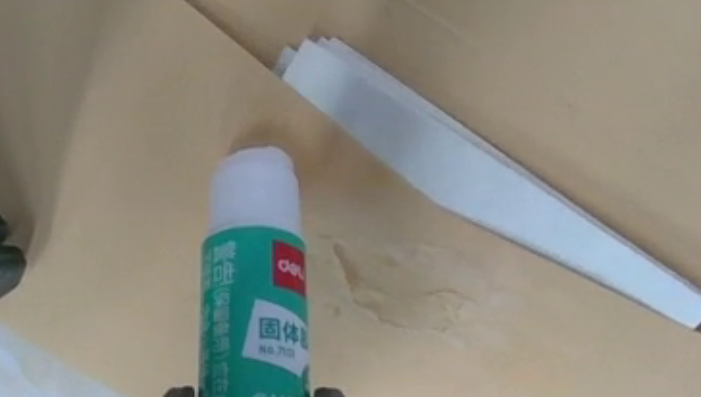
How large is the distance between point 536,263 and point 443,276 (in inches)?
0.74

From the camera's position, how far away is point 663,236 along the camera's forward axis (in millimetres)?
169

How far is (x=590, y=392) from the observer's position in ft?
0.594

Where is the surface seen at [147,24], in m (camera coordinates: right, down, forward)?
(-0.040, -0.034, 0.164)

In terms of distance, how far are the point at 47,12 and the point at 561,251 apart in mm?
113

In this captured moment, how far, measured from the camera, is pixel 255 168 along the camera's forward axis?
152 millimetres

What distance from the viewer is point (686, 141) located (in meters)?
0.163

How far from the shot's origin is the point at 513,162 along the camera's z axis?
0.546ft

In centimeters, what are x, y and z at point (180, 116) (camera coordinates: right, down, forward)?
(-3.5, -1.6, 16.9)

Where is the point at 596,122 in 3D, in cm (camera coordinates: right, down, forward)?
(4.6, -1.4, 16.3)

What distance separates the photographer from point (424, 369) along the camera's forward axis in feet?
0.600

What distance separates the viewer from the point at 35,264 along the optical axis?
0.183 metres

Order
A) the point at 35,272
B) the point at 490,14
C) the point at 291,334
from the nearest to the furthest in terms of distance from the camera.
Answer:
the point at 291,334 < the point at 490,14 < the point at 35,272

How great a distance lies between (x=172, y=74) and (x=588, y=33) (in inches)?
3.10

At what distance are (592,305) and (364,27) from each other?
7.3cm

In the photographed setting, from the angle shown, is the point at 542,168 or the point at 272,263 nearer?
the point at 272,263

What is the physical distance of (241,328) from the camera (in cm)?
13.3

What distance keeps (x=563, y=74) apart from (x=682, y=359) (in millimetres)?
66

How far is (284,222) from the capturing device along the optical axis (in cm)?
14.6

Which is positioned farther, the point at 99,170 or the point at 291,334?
the point at 99,170

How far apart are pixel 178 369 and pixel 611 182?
102 mm

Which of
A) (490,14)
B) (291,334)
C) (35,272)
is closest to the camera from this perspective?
(291,334)
